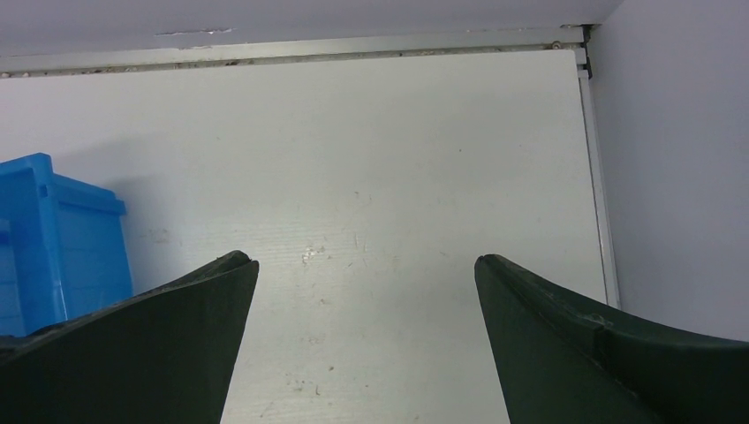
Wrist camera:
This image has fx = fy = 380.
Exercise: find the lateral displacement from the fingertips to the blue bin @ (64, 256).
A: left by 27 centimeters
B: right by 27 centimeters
A: left by 27 centimeters
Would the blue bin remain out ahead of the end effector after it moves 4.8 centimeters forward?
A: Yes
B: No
A: Yes
